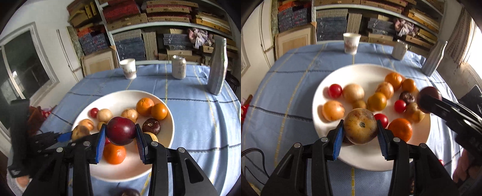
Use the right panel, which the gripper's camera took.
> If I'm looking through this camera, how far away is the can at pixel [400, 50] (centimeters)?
About 34.5 cm.
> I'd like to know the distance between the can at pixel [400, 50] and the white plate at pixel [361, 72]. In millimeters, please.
About 249 mm.
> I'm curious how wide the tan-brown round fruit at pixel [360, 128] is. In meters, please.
About 0.038 m.
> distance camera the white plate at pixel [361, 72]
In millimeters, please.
About 247 mm.
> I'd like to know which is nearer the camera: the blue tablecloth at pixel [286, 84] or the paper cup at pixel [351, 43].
The blue tablecloth.
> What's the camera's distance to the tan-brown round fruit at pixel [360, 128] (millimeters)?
About 97 mm.
